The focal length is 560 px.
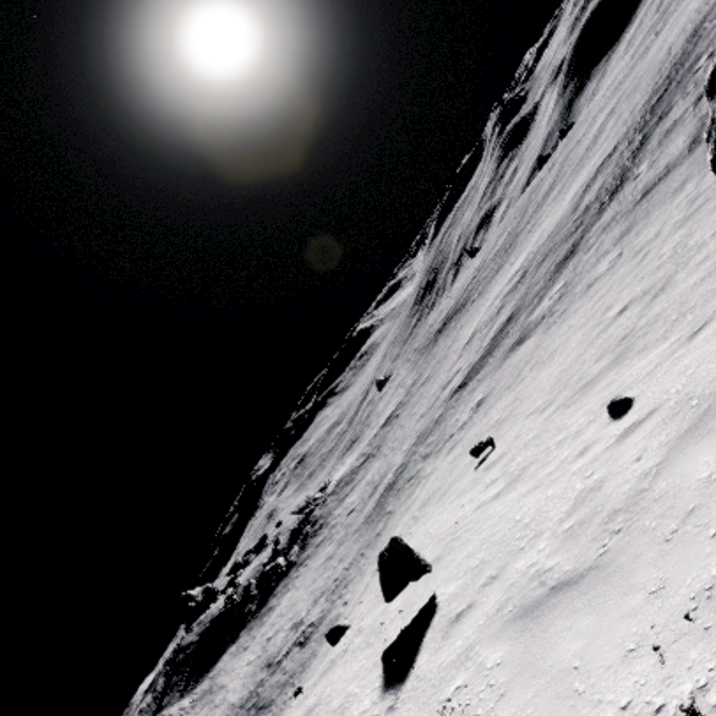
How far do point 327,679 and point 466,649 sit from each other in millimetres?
4611

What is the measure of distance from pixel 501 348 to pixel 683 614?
1868cm

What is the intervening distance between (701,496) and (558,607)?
1.20 metres

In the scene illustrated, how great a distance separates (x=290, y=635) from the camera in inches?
1015

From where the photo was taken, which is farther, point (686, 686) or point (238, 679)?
point (238, 679)

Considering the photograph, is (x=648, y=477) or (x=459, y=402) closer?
(x=648, y=477)

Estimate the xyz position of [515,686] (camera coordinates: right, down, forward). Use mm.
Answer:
(961, 1969, 3622)

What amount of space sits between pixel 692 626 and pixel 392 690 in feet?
10.5

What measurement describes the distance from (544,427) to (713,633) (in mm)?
7032

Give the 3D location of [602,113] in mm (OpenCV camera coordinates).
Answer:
(14205, -14281, 31687)

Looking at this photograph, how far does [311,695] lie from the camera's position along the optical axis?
28.2 feet

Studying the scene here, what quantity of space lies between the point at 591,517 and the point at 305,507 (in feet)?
136

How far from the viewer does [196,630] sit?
42590 mm

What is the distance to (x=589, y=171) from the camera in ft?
83.3

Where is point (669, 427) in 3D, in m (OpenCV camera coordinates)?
(2.53, 0.54, 4.66)

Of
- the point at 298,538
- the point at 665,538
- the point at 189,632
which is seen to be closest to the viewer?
the point at 665,538

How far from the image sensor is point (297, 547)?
3934 centimetres

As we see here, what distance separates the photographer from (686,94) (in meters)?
17.1

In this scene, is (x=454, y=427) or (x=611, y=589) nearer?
(x=611, y=589)

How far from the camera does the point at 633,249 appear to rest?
13.1m

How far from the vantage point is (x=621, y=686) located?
285 centimetres

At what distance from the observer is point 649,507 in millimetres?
3984

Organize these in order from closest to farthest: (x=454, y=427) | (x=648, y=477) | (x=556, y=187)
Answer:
1. (x=648, y=477)
2. (x=454, y=427)
3. (x=556, y=187)
